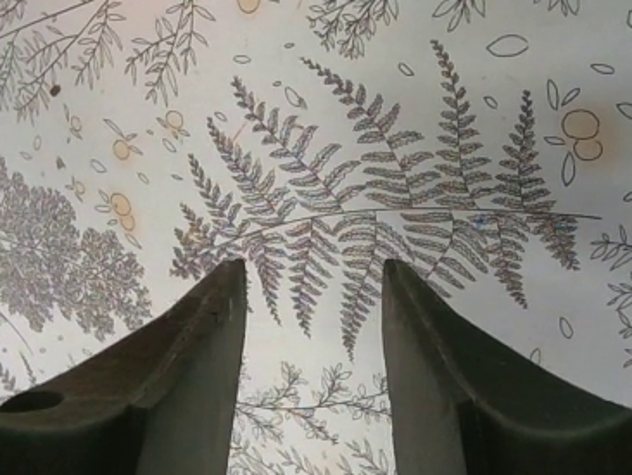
In this picture, how far from the camera is the spot at (301, 42)? Measure in centimeters.

About 20.2 cm.

Which is closer to where the photo was taken from, the spot at (593, 282) or the spot at (197, 332)?

The spot at (197, 332) is nearer.

Is the spot at (596, 49) nearer the camera than the spot at (505, 265), or is it the reverse?

The spot at (596, 49), I think.

